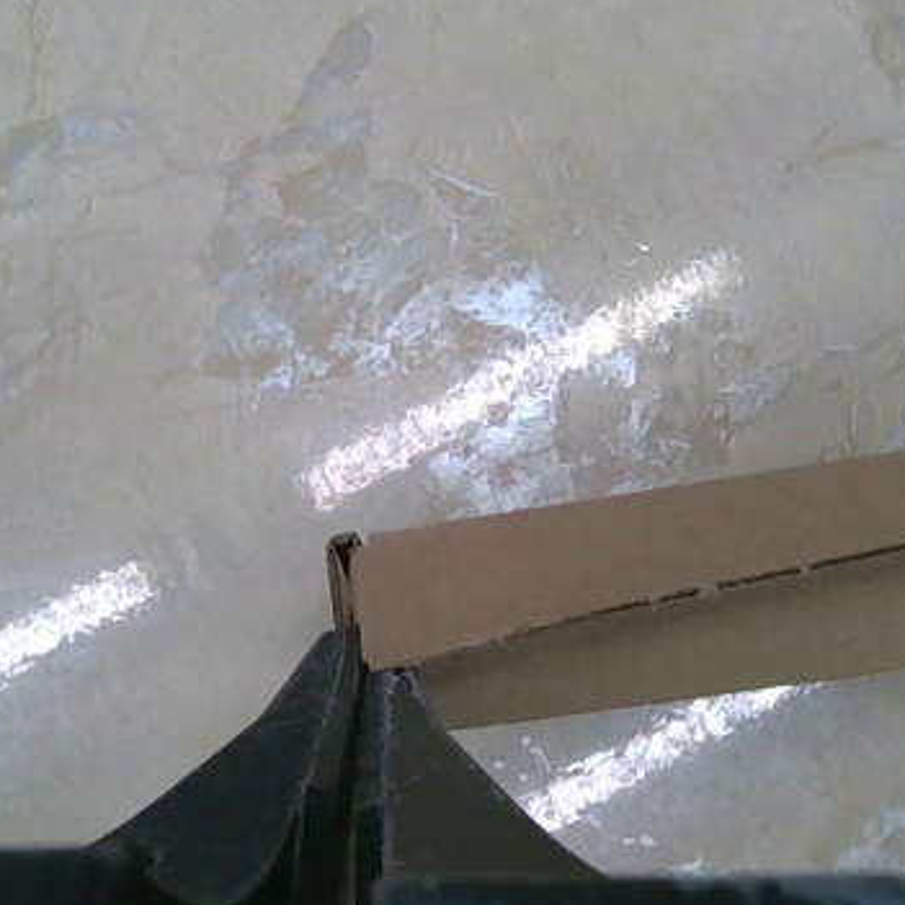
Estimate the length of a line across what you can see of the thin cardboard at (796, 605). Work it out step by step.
Real size ≈ 3.2 cm
Edge pixels: (777, 473), (808, 680)
Apparent size = √((808 - 777)² + (680 - 473)²) = 209 px
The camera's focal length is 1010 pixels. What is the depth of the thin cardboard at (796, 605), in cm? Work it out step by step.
Depth = focal length × real size / apparent size = 1010 × 3.2 / 209 = 15.5 cm
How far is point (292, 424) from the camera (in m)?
0.287
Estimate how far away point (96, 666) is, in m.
0.278
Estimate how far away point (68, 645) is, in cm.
27.8
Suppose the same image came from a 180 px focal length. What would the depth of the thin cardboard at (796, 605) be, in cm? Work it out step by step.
Depth = focal length × real size / apparent size = 180 × 3.2 / 209 = 2.8 cm
